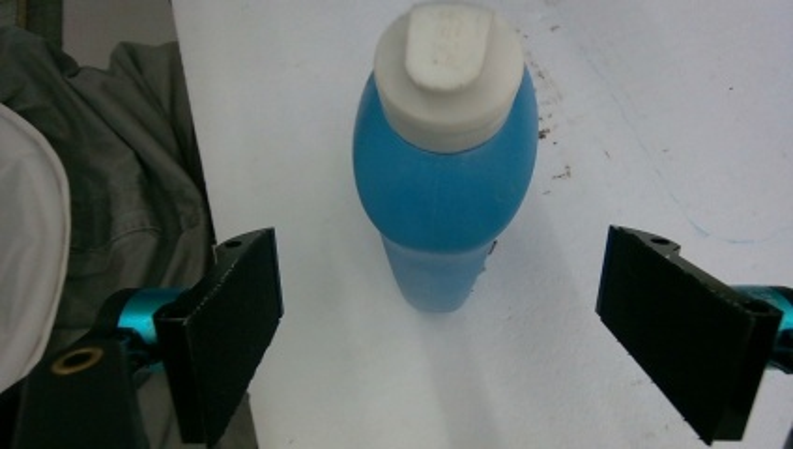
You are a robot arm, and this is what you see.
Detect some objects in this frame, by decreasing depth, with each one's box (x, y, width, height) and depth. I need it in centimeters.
- dark green cloth: [0, 28, 256, 419], 33.6 cm
- white round object: [0, 105, 71, 286], 28.6 cm
- blue bottle: [353, 4, 184, 308], 8.5 cm
- white round object: [374, 4, 150, 149], 7.5 cm

